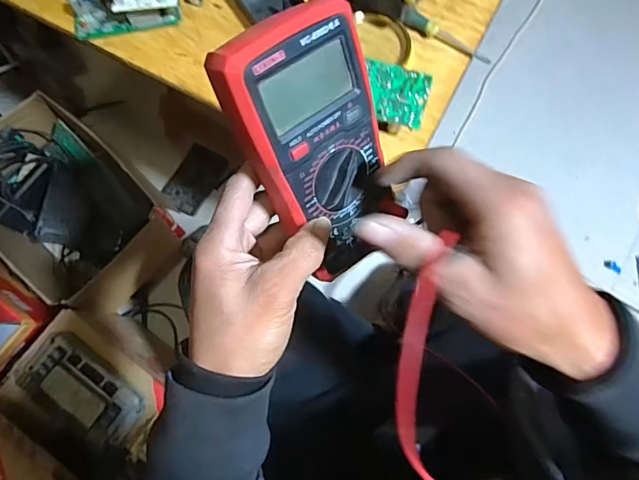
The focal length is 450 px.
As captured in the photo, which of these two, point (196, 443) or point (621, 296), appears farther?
point (621, 296)

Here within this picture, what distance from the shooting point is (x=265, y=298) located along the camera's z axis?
0.269 m

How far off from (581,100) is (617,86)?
9.7 cm

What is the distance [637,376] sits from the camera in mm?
253

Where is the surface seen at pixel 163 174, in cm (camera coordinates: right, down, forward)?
(-37.7, -16.3, 106.3)

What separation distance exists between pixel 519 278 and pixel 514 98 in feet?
3.449

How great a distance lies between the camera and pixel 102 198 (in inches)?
35.20

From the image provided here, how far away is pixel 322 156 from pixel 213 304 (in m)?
0.114

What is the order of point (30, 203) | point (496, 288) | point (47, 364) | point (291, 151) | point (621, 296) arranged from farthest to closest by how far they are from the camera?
point (621, 296) → point (30, 203) → point (47, 364) → point (291, 151) → point (496, 288)

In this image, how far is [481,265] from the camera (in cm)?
23.6

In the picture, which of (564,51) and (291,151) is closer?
(291,151)

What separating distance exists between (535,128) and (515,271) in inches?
40.98

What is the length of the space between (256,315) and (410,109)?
28.6 cm

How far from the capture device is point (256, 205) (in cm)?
31.1

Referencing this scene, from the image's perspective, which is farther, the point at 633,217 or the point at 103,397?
the point at 633,217

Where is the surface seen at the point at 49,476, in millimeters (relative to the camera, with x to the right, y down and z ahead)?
(-352, 303, 612)

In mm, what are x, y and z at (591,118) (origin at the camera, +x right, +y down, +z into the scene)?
(682, -309, 1095)

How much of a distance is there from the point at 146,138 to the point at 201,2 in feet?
2.046

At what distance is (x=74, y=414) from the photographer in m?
0.633

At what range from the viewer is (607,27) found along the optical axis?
3.682ft

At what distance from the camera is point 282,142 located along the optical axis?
0.259 m

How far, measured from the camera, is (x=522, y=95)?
112.2cm

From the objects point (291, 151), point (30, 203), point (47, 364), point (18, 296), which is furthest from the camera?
point (30, 203)
